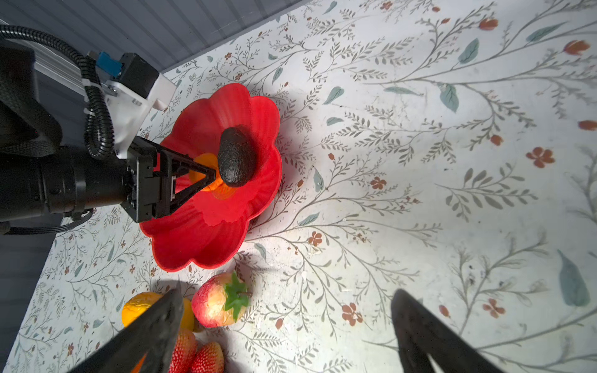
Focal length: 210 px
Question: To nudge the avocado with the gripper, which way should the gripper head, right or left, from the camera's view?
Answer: left

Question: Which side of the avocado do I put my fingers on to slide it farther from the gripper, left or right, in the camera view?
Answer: right

